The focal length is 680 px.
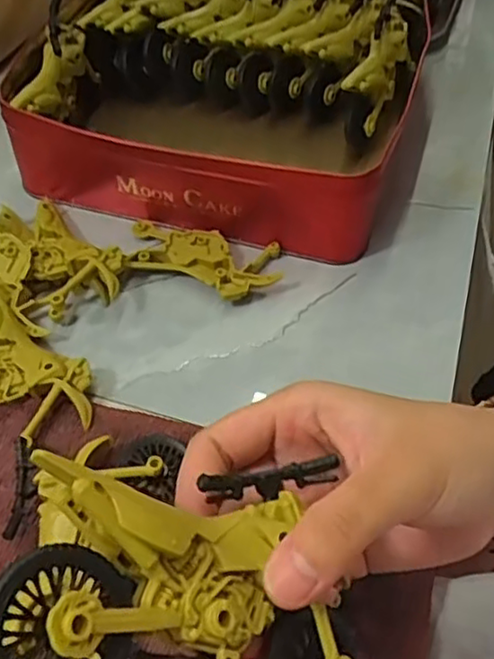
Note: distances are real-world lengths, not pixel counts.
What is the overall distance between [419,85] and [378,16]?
0.06 m

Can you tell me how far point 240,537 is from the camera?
0.652 ft

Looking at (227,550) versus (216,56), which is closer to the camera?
(227,550)

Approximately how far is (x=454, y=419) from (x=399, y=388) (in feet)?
0.47

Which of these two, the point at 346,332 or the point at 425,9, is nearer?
the point at 346,332

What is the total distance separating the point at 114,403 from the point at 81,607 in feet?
0.64

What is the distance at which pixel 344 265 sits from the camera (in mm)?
417

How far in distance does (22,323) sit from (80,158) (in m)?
0.10

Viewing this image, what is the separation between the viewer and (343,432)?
0.23 meters

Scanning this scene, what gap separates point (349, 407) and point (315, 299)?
17.0 centimetres

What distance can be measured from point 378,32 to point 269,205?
0.16 meters

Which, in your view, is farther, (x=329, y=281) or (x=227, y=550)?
(x=329, y=281)

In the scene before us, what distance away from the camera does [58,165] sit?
415 mm

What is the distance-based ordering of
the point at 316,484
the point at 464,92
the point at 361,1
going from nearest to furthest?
the point at 316,484
the point at 361,1
the point at 464,92

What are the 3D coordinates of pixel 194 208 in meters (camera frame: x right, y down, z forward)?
(-0.032, -0.073, 0.411)

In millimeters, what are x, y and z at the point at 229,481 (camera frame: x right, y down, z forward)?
(-5, 48, 215)

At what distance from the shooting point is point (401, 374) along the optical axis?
14.78 inches

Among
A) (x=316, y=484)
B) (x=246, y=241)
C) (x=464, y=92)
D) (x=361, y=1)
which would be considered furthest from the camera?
(x=464, y=92)

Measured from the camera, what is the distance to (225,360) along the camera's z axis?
1.221ft

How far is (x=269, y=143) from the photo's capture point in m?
0.50

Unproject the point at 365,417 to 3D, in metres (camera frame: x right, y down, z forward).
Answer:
(0.040, 0.030, 0.231)

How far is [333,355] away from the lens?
37.7 centimetres

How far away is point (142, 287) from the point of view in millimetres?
400
